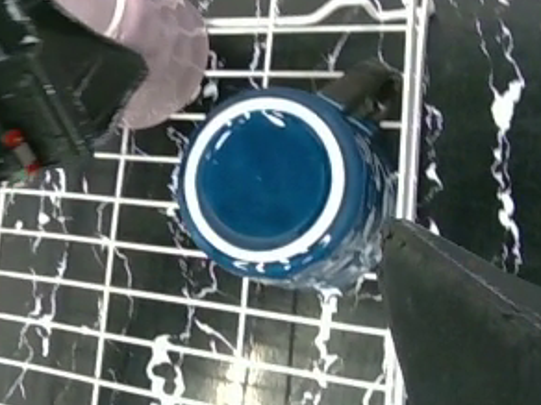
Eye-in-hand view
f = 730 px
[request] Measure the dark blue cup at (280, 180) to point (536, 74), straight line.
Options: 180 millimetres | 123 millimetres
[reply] 180 millimetres
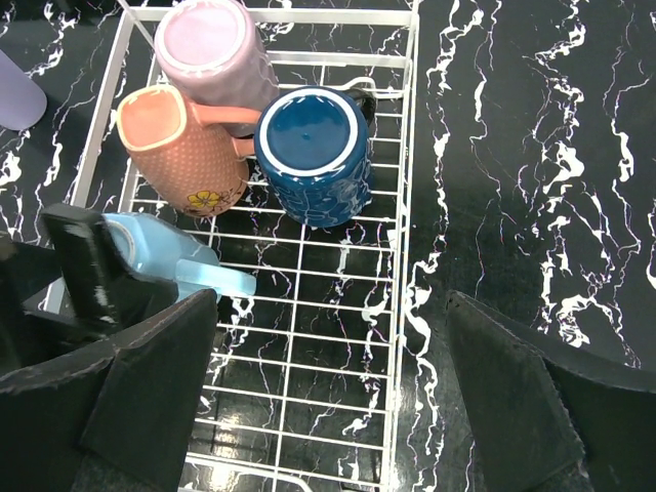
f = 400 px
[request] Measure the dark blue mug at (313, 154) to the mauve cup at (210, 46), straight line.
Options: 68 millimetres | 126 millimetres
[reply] 126 millimetres
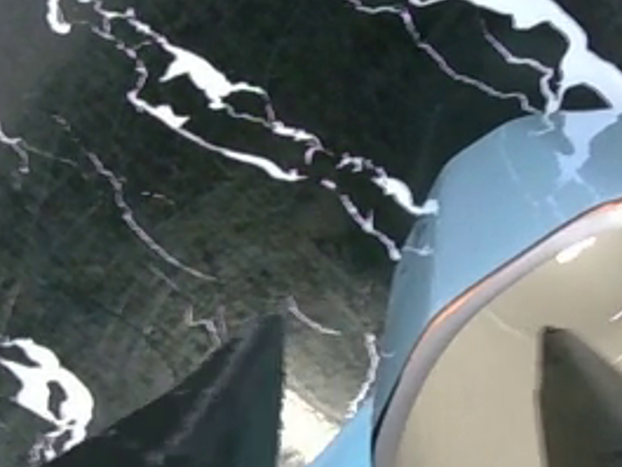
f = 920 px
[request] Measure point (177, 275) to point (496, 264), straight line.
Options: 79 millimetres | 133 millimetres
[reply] 133 millimetres
